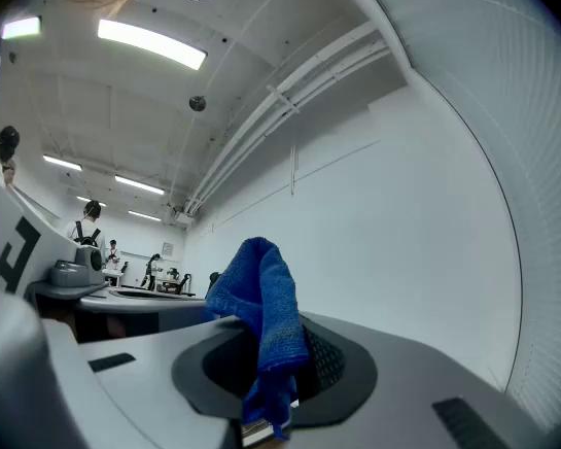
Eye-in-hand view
What is the distance between the camera and the cloth at column 264, row 299, in feet?
0.3 feet.
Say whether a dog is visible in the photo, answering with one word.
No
distance from camera to the spot at pixel column 277, row 186, in feet?
5.6 feet.
Next: the spot at pixel column 231, row 160 or the spot at pixel column 385, row 118, which is closer to the camera?
The spot at pixel column 385, row 118.
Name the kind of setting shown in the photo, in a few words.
a large white indoor workspace
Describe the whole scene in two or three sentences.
A crumpled blue cloth hangs in the foreground, in front of a dark, rounded fixture on a pale grey surface. Behind it is a large white room with long ceiling lights, pipes running along the top of the wall, and several people and pieces of equipment at the far left. The wide-angle view is tilted and distorted, with a pale ribbed surface curving along the right edge.
Tell me if the spot at pixel column 170, row 242 is beyond 30 feet from the camera. Return a boolean.
False
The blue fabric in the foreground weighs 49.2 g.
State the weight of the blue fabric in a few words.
49.2 g
